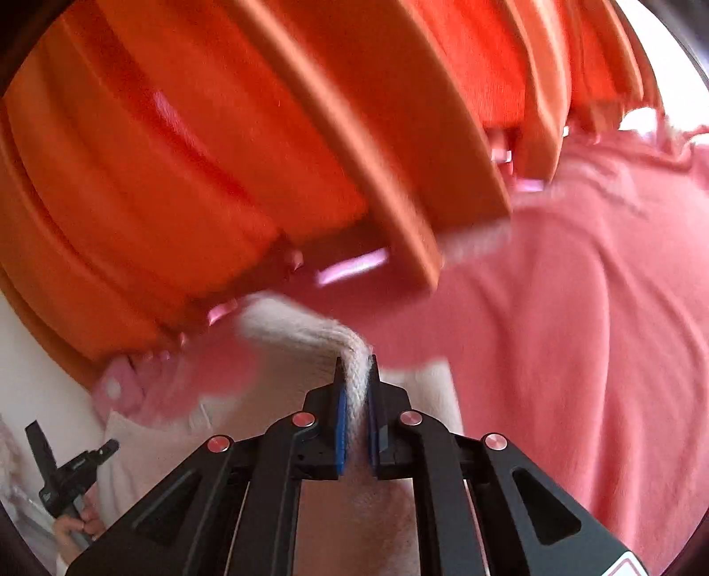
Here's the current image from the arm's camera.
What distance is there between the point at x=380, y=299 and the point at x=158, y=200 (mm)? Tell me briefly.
roughly 362 mm
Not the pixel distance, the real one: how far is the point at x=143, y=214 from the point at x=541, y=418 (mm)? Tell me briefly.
Looks like 543 mm.
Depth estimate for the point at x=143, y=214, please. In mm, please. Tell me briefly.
315 mm or so.
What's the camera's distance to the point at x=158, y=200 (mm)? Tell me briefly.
Roughly 309 mm.
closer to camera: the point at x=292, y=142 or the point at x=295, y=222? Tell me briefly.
the point at x=292, y=142
